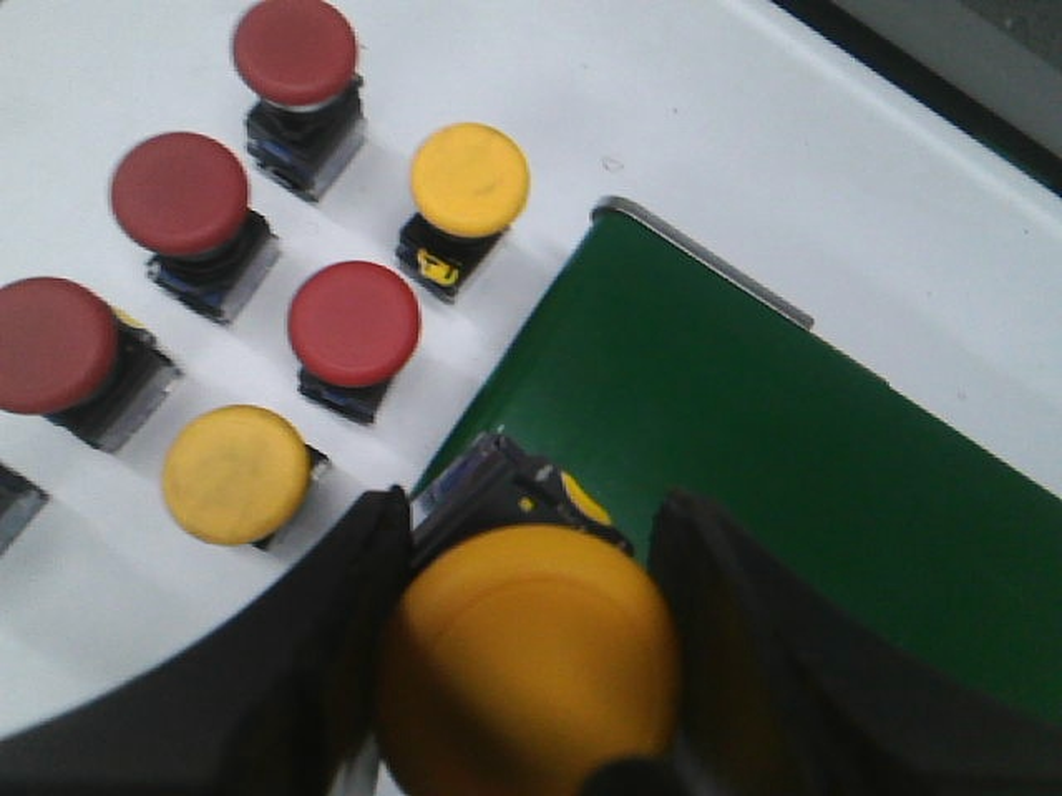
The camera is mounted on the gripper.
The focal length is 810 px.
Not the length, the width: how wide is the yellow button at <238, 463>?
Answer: 1.5 in.
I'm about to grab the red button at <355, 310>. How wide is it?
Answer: 1.4 in.
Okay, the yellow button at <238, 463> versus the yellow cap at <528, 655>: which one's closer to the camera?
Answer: The yellow cap.
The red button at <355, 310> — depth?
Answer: 9.3 in.
